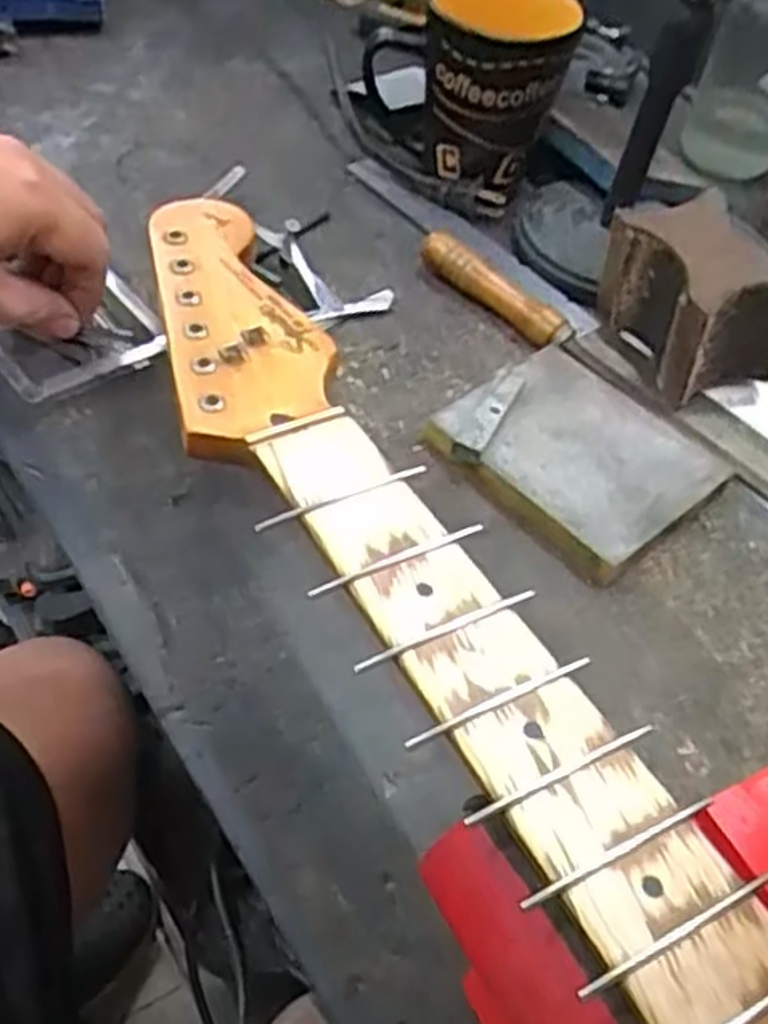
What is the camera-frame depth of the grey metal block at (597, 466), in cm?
46.8
